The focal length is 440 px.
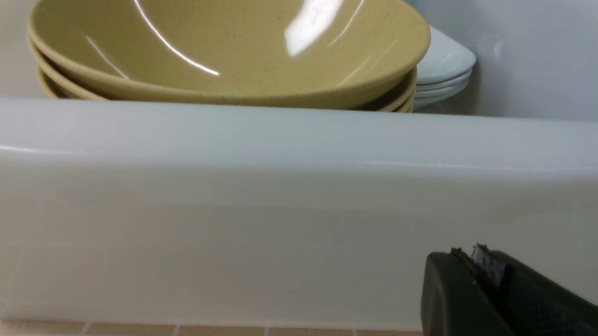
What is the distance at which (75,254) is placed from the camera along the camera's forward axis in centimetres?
16.8

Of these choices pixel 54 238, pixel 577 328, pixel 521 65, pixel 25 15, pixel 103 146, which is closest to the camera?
pixel 577 328

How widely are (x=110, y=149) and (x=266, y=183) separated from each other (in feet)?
0.154

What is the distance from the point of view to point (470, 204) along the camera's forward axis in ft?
0.466

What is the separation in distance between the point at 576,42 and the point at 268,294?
9.95 inches

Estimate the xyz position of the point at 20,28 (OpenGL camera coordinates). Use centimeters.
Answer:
(-17.5, 8.8, -28.1)

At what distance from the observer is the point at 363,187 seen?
13.8cm

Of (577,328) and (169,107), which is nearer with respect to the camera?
(577,328)

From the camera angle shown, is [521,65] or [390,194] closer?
[390,194]

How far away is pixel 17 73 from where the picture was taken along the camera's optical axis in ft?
0.907

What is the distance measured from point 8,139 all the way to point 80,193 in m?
0.025

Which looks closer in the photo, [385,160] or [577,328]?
[577,328]

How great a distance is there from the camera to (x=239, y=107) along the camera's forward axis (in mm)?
148

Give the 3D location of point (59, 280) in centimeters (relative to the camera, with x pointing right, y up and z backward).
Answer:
(-9.8, -4.6, -18.2)

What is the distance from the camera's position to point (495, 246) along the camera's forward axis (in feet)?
0.526

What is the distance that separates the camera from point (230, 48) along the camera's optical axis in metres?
0.343

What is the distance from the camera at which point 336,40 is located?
1.075 feet

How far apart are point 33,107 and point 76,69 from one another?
0.060m

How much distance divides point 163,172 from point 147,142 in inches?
0.40

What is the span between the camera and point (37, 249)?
0.164 metres

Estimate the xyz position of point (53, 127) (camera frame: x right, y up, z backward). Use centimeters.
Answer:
(-7.5, 1.2, -13.6)

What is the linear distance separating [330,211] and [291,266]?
0.038 metres

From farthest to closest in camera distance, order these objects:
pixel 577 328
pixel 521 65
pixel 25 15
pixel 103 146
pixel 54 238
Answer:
pixel 521 65
pixel 25 15
pixel 54 238
pixel 103 146
pixel 577 328
